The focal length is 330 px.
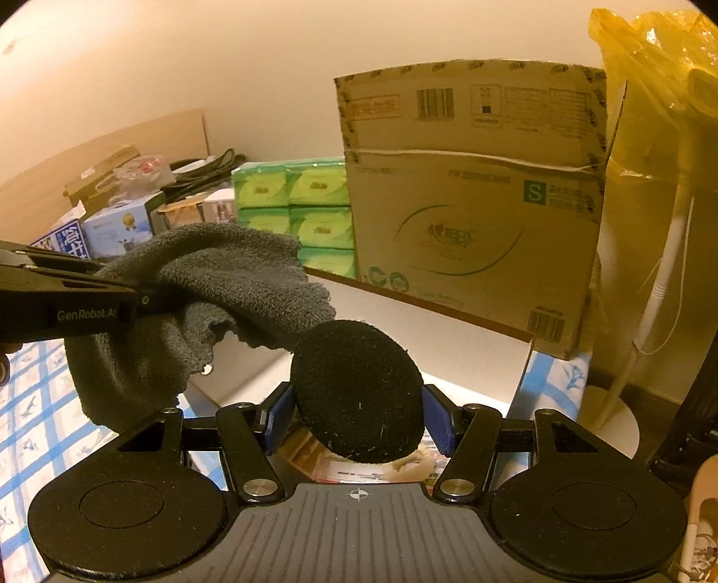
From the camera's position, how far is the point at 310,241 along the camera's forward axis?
64.5cm

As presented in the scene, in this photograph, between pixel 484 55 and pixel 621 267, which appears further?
pixel 484 55

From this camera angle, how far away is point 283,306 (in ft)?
0.67

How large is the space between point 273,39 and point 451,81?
1.22 metres

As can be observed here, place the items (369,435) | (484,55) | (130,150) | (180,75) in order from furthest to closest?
(180,75)
(130,150)
(484,55)
(369,435)

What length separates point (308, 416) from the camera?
13.3 centimetres

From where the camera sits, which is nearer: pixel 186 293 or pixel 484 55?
pixel 186 293

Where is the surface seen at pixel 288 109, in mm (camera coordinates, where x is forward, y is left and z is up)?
(1215, 290, 844)

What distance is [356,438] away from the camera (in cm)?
12.6

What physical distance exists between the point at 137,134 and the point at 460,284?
1816 mm

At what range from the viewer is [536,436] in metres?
0.07

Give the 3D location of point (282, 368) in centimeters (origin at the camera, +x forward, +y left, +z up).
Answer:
(48.5, 11.1, -8.7)

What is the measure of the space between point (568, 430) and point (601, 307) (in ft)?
2.02

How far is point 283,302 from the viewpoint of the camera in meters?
0.20

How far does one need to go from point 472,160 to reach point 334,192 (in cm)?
27.5

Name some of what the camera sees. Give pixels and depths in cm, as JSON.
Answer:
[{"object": "white fan stand", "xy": [646, 314], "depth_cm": 55.7}]

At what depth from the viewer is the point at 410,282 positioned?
56.1 centimetres

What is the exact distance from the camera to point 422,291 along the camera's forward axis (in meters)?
0.55
